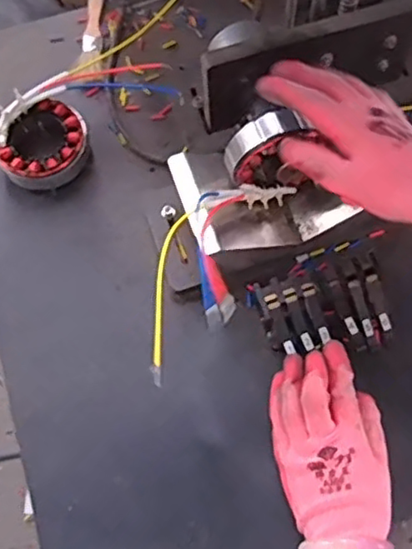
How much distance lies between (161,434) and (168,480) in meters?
0.037

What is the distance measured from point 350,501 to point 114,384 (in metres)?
0.216

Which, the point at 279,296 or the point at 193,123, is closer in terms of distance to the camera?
the point at 279,296

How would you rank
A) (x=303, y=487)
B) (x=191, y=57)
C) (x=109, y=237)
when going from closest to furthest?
(x=303, y=487) < (x=109, y=237) < (x=191, y=57)

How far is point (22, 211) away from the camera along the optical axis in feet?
1.981

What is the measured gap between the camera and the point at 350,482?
46.5cm

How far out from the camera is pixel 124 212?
60.8cm

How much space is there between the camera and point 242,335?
1.844 feet

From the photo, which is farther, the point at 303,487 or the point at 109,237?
the point at 109,237

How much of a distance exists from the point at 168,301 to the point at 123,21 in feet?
1.070

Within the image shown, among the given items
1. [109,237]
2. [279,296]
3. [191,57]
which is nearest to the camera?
[279,296]

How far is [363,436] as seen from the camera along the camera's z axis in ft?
1.577

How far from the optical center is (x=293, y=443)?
0.488m

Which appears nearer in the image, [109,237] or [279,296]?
[279,296]

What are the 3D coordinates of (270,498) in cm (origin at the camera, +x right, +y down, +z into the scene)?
(5.2, 17.9, 50.1)

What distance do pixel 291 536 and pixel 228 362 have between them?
15.0 cm

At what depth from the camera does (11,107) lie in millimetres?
602

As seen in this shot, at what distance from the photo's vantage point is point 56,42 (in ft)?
2.251

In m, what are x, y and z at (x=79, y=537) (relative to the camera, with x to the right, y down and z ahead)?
(-0.099, 0.207, 0.495)

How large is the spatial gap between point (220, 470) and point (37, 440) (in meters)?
0.151

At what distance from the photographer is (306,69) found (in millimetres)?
458

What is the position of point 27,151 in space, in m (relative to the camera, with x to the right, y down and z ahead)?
(-0.176, -0.122, 0.625)

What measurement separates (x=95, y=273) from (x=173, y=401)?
0.457 ft
